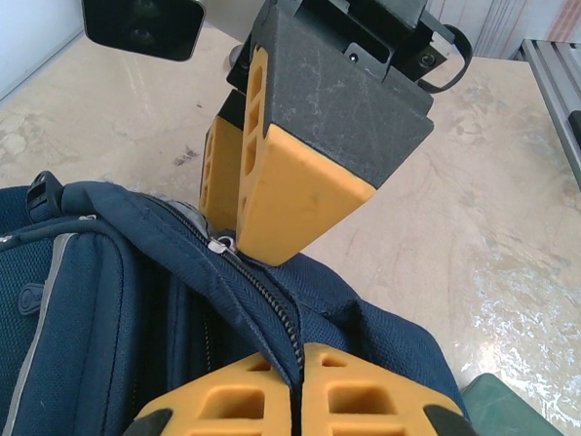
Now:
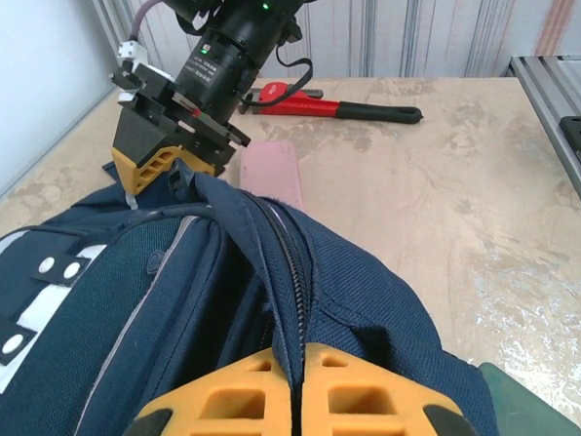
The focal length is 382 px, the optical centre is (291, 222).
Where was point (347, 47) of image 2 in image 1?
hidden
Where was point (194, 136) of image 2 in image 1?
moved
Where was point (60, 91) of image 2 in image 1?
[26, 22]
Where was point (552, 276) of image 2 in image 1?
[552, 281]
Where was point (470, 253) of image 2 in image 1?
[472, 250]
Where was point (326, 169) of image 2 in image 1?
hidden
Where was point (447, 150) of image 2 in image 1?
[453, 135]
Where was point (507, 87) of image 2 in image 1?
[517, 71]
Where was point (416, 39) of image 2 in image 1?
[428, 8]
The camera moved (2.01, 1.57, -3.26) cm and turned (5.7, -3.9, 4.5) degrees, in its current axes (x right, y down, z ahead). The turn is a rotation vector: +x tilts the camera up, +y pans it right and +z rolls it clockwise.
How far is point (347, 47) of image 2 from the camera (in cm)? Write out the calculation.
In image 1: hidden, so can't triangulate
Depth by eye: about 69.3 cm
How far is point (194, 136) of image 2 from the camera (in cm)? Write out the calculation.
In image 1: it moved, so can't triangulate
Depth by eye: about 31.4 cm
